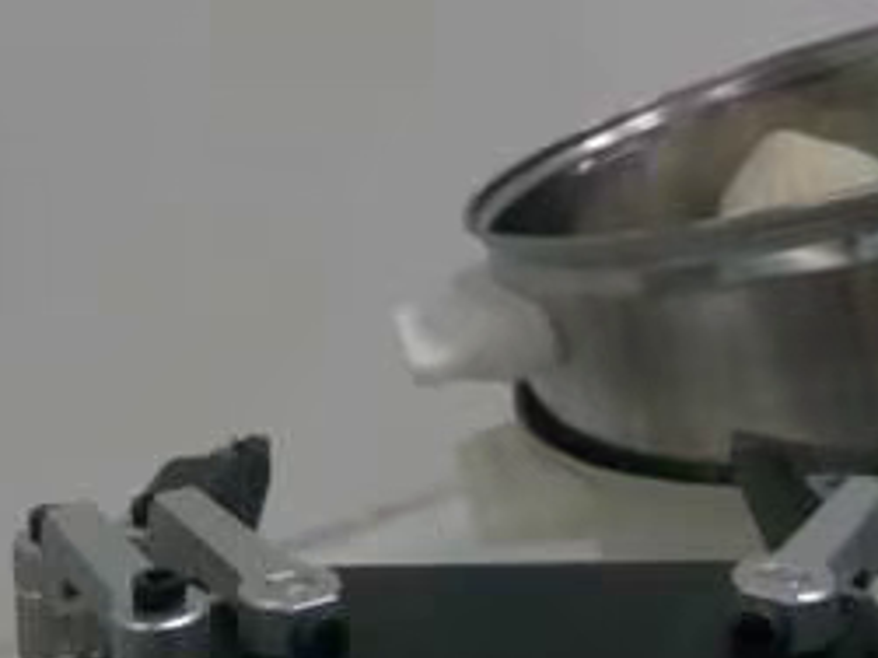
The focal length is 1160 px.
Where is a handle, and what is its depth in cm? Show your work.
Position in the image: (477, 334)
Endpoints: (412, 366), (534, 305)
Apparent size = sqrt((534 - 412)^2 + (366 - 305)^2) = 136 px
Real size ≈ 4.3 cm
Depth = focal length * real size / apparent size = 1160 * 4.3 / 136 = 36.7 cm
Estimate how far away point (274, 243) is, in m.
0.70
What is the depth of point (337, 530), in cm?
72.3
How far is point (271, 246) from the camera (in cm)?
70.3
